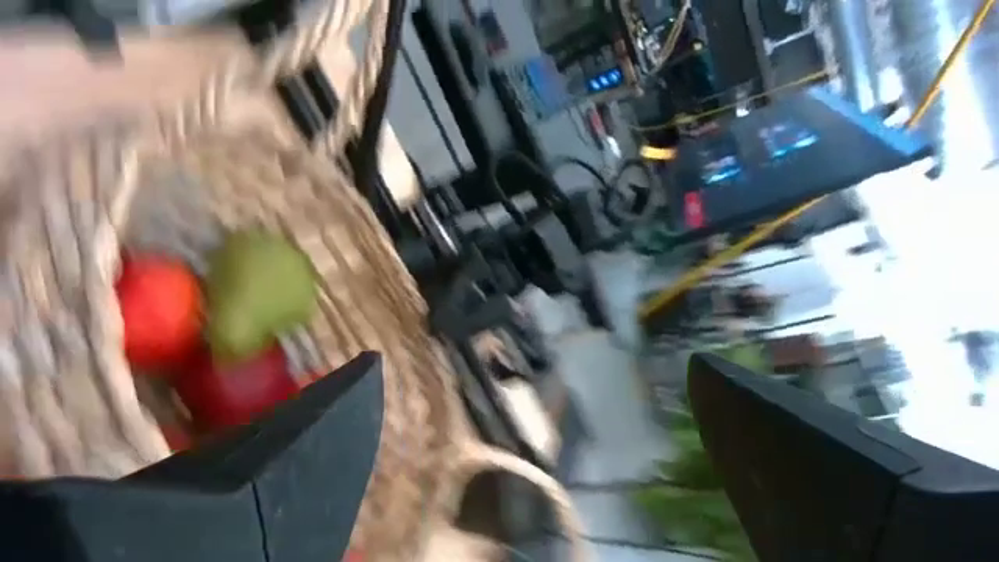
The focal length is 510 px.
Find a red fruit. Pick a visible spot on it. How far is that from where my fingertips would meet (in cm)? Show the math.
Where the fingertips would meet: pixel (544, 369), depth ≈ 10.9 cm
Red fruit: pixel (158, 289), depth ≈ 31.4 cm
Ahead = object depth - fingertip depth = 31.4 - 10.9 = 20.5 cm
Right of the fingertips ≈ -22.2 cm
Down from the fingertips ≈ -1.4 cm
Total distance = √(ahead² + right² + down²) = √(20.5² + (-22.2)² + (-1.4)²) = 30.2 cm
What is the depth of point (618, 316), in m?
0.995
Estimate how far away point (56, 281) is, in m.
0.159
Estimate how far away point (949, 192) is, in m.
3.772
